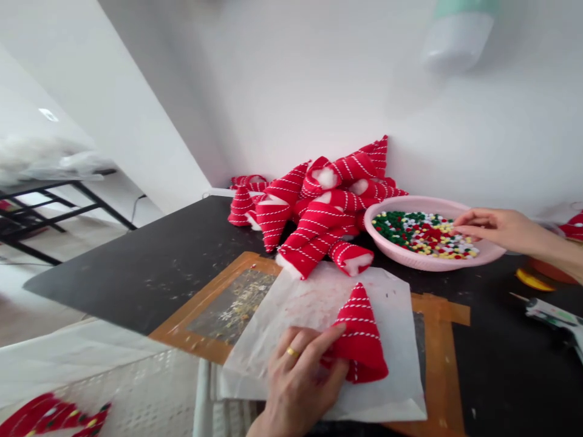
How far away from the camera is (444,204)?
0.389 metres

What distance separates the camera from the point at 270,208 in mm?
453

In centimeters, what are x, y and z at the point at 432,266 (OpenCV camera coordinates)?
(24.9, 11.7, 29.2)

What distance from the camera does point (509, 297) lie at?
25.6 cm

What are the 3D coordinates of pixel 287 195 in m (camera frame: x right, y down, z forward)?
(-0.008, -0.073, 0.480)

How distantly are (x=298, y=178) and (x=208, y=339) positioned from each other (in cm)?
41.9

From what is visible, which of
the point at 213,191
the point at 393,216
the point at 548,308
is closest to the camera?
the point at 548,308

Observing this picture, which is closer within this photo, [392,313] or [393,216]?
[392,313]

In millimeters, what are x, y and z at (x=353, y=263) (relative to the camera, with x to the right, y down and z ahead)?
(112, 111, 337)

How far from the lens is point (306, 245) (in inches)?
15.33

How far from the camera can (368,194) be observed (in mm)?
433

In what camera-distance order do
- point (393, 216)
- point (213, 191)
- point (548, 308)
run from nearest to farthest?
point (548, 308) < point (393, 216) < point (213, 191)

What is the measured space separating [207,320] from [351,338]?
243mm

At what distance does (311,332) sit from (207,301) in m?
0.233

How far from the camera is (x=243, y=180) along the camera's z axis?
77.3cm

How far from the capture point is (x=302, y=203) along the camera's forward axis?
0.473 meters

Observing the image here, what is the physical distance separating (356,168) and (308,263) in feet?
0.968

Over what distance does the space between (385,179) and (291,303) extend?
45.5 cm

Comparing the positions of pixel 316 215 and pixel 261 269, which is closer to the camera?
pixel 316 215

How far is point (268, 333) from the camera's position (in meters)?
0.311

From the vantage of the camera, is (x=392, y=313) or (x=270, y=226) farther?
(x=270, y=226)

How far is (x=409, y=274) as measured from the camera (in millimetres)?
353

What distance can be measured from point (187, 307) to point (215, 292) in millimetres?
46
